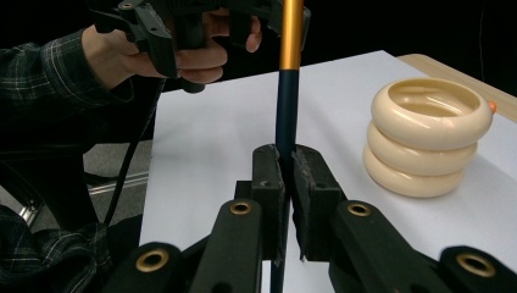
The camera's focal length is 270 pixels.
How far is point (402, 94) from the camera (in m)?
0.297
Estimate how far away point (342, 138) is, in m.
0.374
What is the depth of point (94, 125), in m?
0.368
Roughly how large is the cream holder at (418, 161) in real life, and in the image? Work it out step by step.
True size ~ 12.9 cm
Edges: (409, 196), (440, 79)
Size in the image = sqrt((440 - 409)**2 + (196 - 79)**2) = 121 px
